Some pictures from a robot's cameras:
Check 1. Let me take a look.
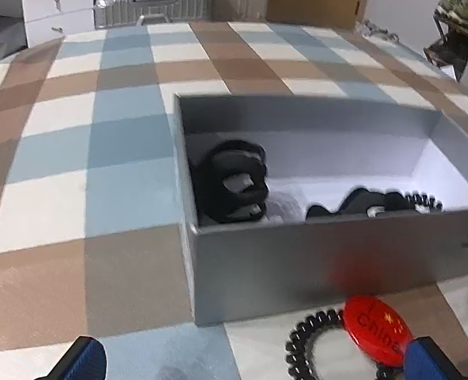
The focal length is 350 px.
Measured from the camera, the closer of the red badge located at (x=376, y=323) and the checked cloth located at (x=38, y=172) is the red badge.
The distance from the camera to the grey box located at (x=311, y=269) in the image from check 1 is 0.14 m.
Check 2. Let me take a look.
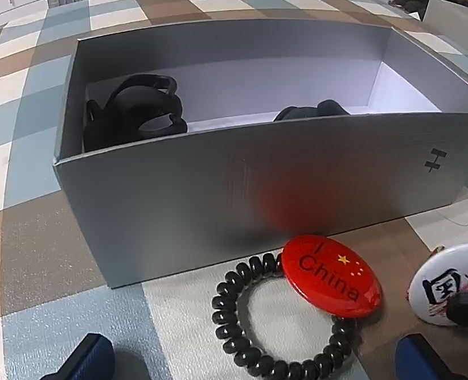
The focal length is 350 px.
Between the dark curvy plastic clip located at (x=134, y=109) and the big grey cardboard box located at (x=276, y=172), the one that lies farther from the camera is the dark curvy plastic clip.
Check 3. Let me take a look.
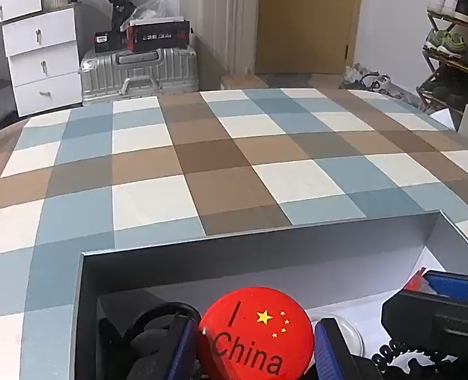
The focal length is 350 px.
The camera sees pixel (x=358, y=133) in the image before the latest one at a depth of 0.11 m.
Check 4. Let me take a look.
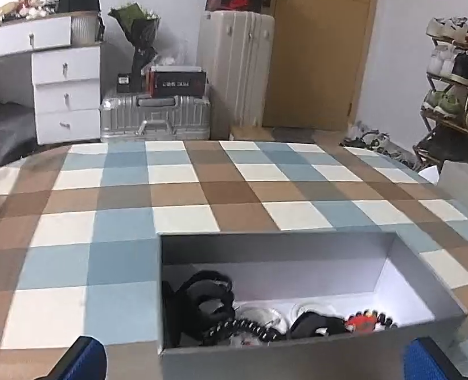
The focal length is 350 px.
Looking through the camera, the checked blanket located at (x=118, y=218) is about 0.35 m away.
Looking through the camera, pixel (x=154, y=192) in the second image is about 0.10 m away.
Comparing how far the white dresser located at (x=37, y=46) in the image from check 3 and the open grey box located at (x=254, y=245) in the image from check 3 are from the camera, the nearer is the open grey box.
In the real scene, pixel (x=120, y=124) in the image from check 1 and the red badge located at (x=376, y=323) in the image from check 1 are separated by 0.23 m, point to point.
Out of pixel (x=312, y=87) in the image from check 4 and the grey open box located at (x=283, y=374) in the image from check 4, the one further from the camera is pixel (x=312, y=87) in the image from check 4.
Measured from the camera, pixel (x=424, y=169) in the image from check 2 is 0.14 m away.
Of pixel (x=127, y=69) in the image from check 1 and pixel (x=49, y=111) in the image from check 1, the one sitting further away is pixel (x=127, y=69) in the image from check 1.
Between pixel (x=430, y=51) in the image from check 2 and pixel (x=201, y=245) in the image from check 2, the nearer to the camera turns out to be pixel (x=201, y=245) in the image from check 2.
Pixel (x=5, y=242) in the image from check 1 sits 0.17 m from the camera.
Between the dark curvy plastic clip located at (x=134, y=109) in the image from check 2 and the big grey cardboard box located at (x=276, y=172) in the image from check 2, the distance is 0.07 m.
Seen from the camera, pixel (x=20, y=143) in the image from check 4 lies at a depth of 1.54 m.
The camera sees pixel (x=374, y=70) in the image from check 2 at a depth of 0.21 m.
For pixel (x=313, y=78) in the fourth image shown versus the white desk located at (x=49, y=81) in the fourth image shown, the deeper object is pixel (x=313, y=78) in the fourth image shown.
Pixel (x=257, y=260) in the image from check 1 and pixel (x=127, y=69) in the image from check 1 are 0.31 m apart.
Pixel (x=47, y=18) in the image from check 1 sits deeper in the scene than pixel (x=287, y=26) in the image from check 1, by 0.76 m.
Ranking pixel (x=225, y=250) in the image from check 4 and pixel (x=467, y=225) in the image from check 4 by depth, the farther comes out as pixel (x=467, y=225) in the image from check 4.
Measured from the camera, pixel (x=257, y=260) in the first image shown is 0.12 m away.
